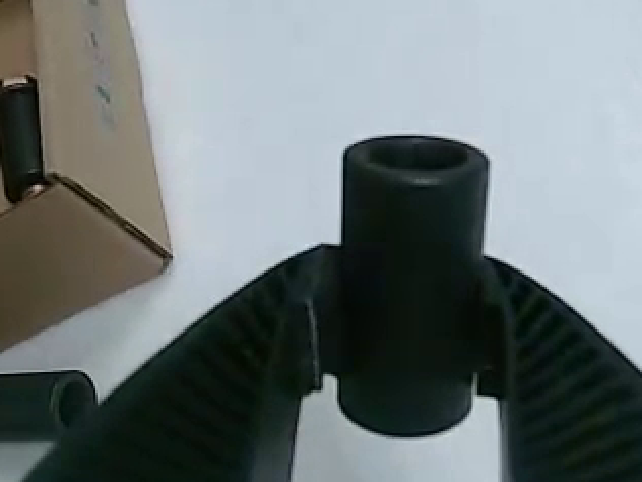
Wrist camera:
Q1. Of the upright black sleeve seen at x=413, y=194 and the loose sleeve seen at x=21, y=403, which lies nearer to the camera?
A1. The upright black sleeve.

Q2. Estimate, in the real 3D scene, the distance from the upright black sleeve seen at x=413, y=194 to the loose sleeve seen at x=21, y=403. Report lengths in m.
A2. Roughly 0.172 m.

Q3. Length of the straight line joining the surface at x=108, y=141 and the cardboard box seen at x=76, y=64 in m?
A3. Roughly 0.025 m.

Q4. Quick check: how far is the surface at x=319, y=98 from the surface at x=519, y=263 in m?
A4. Roughly 0.089 m.

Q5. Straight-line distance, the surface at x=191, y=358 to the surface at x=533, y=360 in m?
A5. Roughly 0.040 m.

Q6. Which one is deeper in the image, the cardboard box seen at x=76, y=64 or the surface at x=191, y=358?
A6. The cardboard box seen at x=76, y=64.

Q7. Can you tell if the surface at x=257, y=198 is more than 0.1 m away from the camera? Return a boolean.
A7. True

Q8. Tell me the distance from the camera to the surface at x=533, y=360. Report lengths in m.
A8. Roughly 0.108 m.

